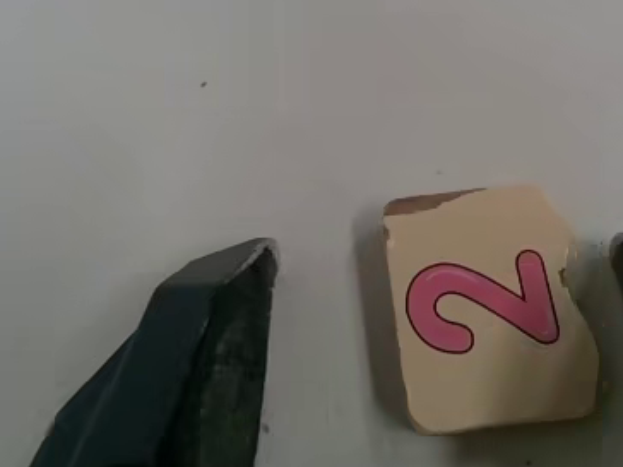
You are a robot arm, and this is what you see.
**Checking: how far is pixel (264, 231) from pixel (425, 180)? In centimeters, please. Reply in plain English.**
The estimated distance from pixel (425, 180) to pixel (264, 231) is 3 cm.

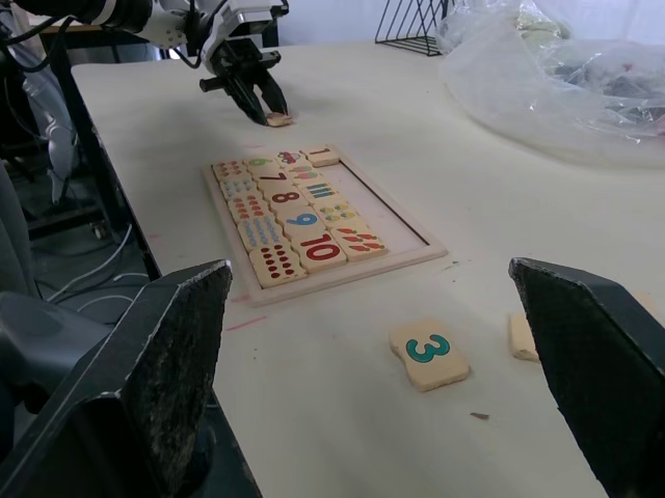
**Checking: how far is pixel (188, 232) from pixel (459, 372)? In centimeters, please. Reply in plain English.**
The estimated distance from pixel (459, 372) to pixel (188, 232) is 20 cm.

